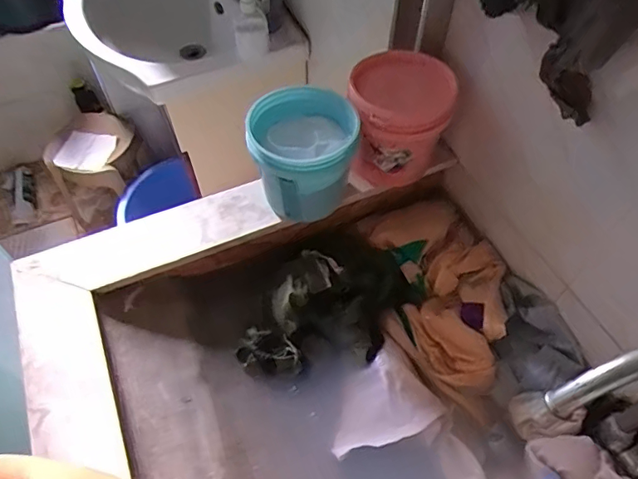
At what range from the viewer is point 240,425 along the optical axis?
52.1 centimetres

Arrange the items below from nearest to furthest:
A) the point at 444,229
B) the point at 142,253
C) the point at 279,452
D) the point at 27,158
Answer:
the point at 279,452 → the point at 142,253 → the point at 444,229 → the point at 27,158

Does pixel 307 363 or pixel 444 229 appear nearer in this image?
pixel 307 363

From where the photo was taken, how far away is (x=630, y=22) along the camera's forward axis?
34.3 cm

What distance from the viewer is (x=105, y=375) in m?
0.48

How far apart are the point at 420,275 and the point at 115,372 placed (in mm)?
371

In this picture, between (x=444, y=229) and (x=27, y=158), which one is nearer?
(x=444, y=229)

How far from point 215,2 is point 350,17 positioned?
29.9 cm

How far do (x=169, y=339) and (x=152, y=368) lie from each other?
0.04 meters

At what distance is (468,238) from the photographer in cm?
64.9

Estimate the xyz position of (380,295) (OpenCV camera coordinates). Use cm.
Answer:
(7.6, 7.0, 60.7)

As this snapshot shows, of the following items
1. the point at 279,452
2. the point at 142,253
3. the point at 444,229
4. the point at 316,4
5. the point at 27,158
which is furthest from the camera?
the point at 27,158

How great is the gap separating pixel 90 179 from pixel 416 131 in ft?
4.21

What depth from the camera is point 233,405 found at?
0.54 m

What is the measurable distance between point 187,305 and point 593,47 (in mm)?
480

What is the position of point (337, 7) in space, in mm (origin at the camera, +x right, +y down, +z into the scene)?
(40, -492, 1032)

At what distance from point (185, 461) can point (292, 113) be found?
1.289 ft

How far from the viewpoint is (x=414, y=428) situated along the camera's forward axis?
529mm

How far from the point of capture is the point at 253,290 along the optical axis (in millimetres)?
594

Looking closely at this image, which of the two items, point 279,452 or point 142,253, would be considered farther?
point 142,253

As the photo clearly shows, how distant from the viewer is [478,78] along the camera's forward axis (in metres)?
0.60

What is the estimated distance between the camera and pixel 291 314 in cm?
57.7

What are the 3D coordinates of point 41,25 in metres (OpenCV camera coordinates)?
(-0.702, -0.542, 1.227)
